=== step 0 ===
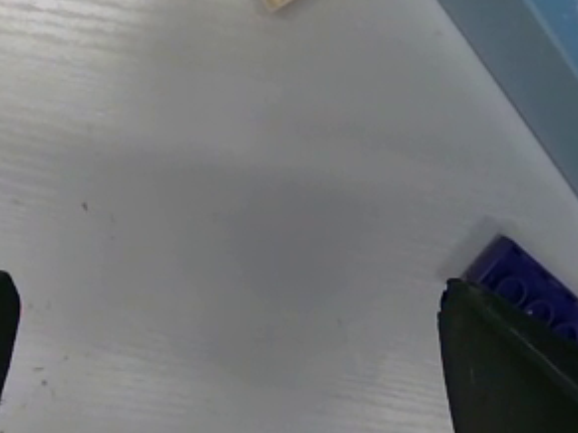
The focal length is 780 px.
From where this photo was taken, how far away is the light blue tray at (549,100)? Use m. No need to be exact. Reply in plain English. Maybe 0.27 m.
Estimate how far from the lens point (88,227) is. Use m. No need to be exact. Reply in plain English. About 0.29 m.
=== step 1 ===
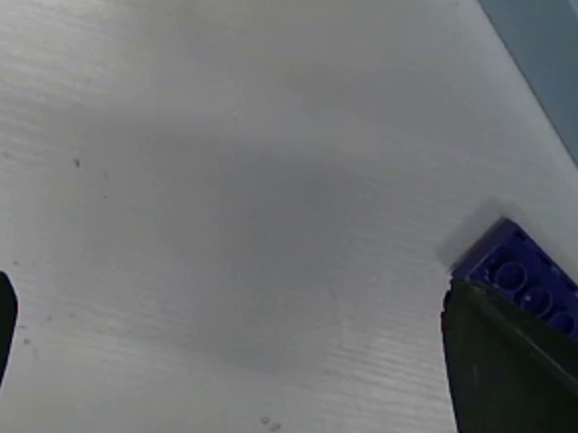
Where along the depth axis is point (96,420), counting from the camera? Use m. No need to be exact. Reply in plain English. Roughly 0.31 m from the viewpoint.
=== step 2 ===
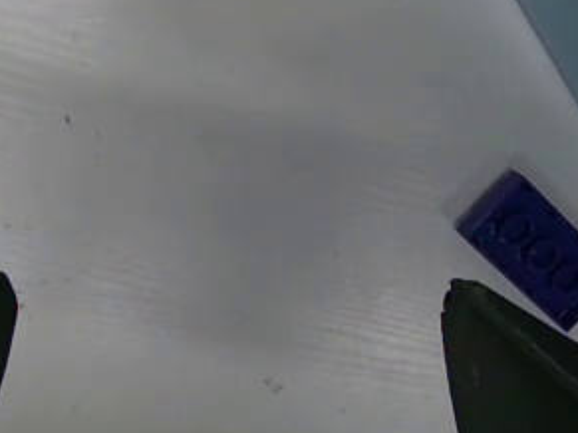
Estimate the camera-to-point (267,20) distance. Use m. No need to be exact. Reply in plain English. 0.27 m.
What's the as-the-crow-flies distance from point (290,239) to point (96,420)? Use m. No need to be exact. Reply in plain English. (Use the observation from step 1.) Straight line: 0.11 m.
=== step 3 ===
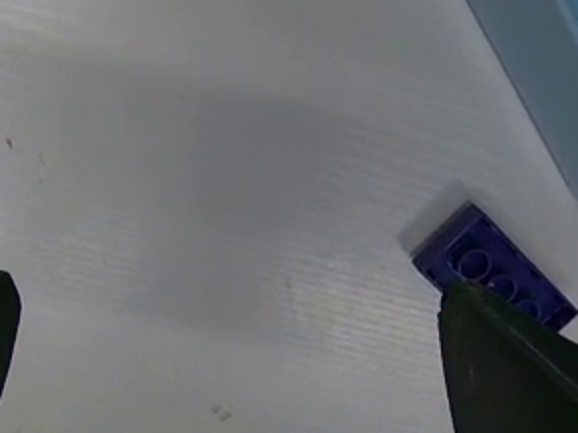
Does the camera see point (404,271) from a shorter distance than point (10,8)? no
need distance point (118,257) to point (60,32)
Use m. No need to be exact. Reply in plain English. Around 0.08 m.
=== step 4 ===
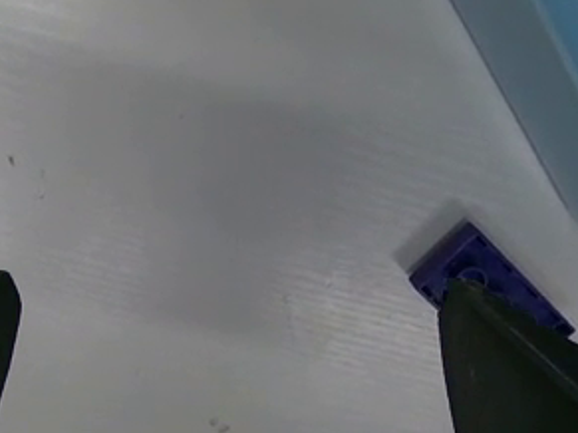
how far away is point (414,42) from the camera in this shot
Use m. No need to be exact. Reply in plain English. I'd say 0.27 m.
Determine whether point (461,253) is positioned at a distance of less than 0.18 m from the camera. no
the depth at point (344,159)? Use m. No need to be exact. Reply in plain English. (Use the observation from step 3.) Its depth is about 0.28 m.
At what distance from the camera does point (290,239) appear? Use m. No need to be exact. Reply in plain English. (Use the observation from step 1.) Roughly 0.30 m.
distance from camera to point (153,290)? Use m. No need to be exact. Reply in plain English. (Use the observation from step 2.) About 0.29 m.
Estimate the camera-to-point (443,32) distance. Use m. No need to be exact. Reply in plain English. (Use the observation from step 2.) It's 0.28 m away.
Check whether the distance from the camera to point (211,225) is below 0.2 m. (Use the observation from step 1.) no
